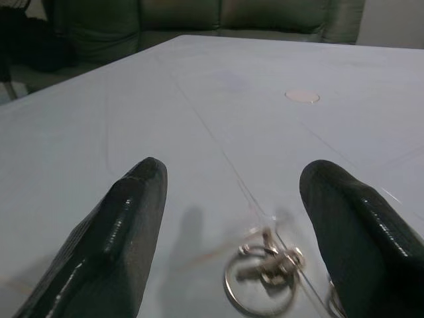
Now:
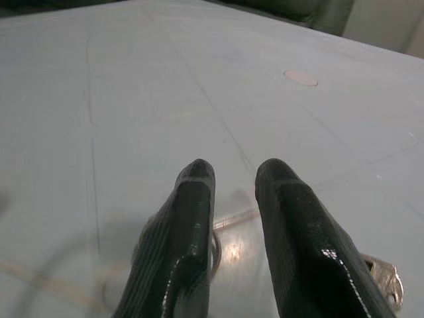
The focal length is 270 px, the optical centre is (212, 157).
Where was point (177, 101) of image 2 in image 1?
[182, 139]
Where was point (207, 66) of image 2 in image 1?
[211, 101]
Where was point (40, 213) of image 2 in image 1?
hidden
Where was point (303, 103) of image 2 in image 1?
[303, 122]
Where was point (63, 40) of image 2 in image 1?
[86, 100]
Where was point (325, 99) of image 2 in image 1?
[327, 114]
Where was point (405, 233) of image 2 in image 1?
hidden
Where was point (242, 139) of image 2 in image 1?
[241, 167]
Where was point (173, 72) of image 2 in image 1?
[179, 112]
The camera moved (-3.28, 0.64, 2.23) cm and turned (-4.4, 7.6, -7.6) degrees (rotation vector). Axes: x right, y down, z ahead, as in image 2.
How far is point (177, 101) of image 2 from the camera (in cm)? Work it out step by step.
Same point in image 1: (182, 139)
Lens distortion: small
Corrected for the turn = (182, 139) rotated by (4.4, -7.6, 7.6) degrees = (149, 111)
Disparity in x = 149 - 177 = -28 px
Pixels from centre = 149 - 212 = -63 px
Depth = (focal length × move right - pixels from centre × move ahead) / disparity = (270 × (-3.28) - (-63) × 2.23) / (-28) = (-885.6 - (-140.49)) / (-28) = -745.11 / (-28) = 26.6 cm
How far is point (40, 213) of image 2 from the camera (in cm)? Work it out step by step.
Same point in image 1: hidden, so can't triangulate
Depth ≈ 14.2 cm
